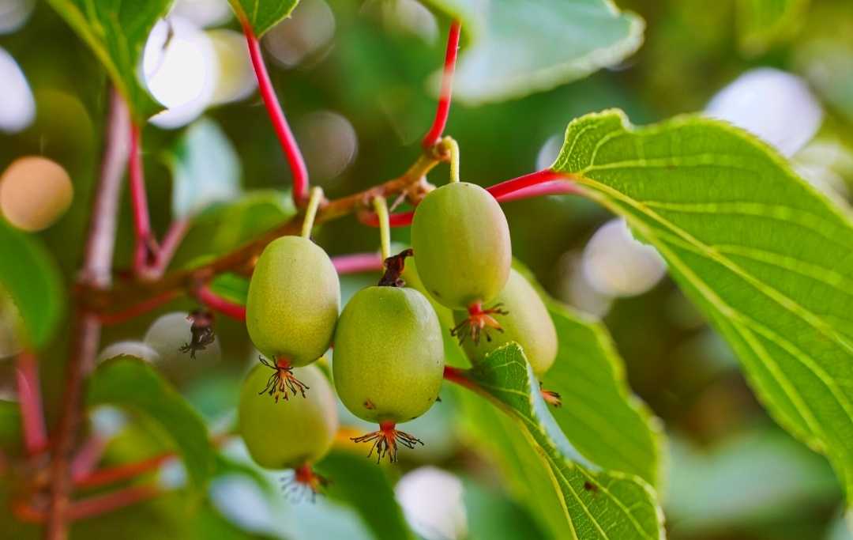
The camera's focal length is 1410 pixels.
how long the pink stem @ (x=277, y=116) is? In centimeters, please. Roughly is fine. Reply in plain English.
Along its longest axis, the pink stem @ (x=277, y=116) measures 4 centimetres.
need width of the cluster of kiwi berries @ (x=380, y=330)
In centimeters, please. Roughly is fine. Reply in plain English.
The span of the cluster of kiwi berries @ (x=380, y=330) from edge to edge is 6 centimetres.
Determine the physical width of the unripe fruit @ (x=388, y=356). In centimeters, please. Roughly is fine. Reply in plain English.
Measured across, the unripe fruit @ (x=388, y=356) comes to 2 centimetres.
